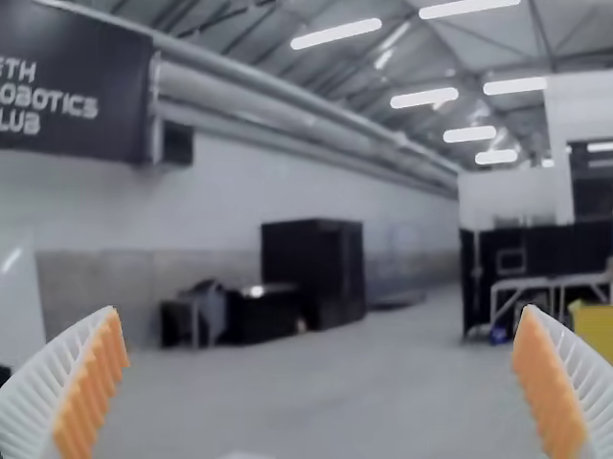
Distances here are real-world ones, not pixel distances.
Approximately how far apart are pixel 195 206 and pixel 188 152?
68.3 centimetres

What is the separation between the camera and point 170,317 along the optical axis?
5830 mm

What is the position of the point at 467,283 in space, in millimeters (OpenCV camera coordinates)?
(2009, 558, 6636)

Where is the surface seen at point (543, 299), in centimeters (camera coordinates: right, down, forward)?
(290.2, 74.7, 606.9)

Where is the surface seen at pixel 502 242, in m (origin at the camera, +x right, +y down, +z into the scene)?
(2.448, 0.020, 6.489)

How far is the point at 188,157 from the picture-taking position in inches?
234.90

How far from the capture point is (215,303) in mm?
6217

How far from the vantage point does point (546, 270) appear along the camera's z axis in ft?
20.12

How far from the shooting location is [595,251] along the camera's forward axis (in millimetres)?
5778

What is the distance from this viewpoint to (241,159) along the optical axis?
22.516 ft

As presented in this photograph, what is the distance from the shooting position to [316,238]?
23.869 feet

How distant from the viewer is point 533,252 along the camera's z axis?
20.540 ft

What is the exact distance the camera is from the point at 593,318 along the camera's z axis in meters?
3.27

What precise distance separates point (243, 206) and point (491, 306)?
3.49 metres
